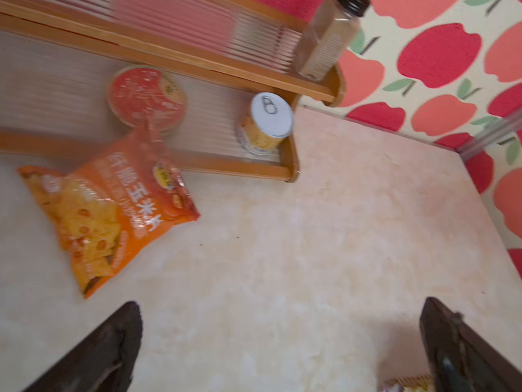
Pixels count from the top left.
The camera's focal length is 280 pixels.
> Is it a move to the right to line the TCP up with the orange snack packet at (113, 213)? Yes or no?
no
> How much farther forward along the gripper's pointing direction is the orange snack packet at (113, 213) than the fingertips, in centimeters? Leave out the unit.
15.9
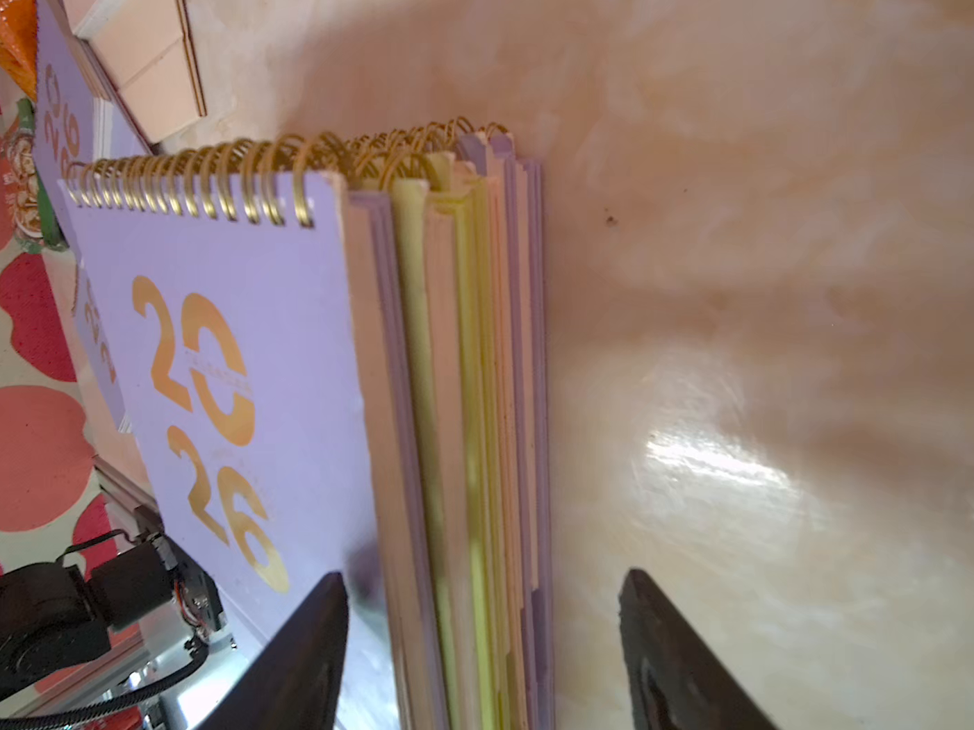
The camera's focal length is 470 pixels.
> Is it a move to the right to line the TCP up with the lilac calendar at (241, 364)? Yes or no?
no
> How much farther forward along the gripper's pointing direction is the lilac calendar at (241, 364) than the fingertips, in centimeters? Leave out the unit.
2.7
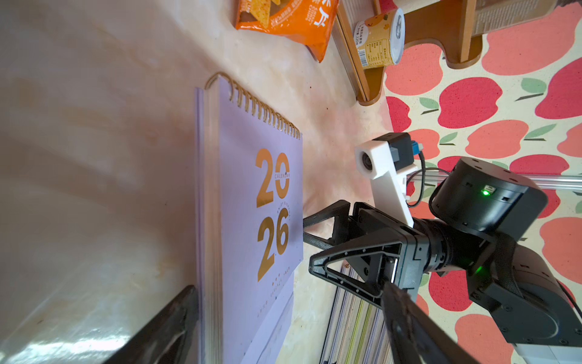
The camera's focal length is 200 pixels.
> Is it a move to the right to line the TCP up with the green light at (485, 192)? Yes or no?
yes
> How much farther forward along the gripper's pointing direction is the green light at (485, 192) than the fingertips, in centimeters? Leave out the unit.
8.6
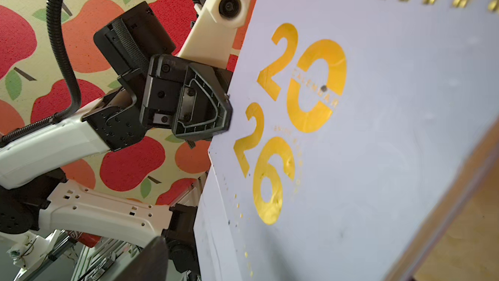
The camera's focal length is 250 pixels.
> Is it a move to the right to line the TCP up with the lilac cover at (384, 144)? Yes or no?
yes
